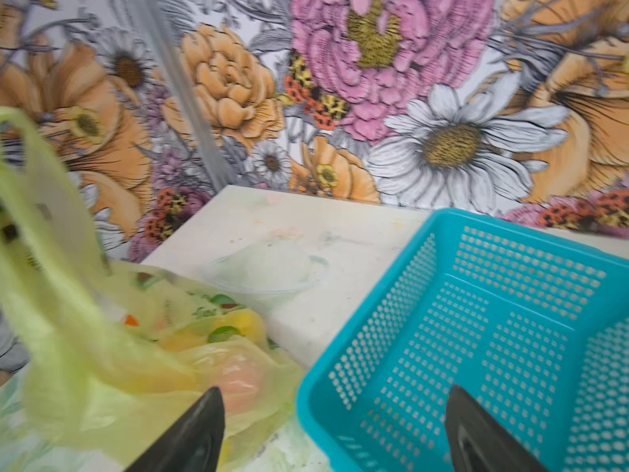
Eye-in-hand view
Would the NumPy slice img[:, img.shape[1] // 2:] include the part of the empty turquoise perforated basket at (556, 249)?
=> yes
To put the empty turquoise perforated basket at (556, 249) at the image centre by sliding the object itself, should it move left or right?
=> left
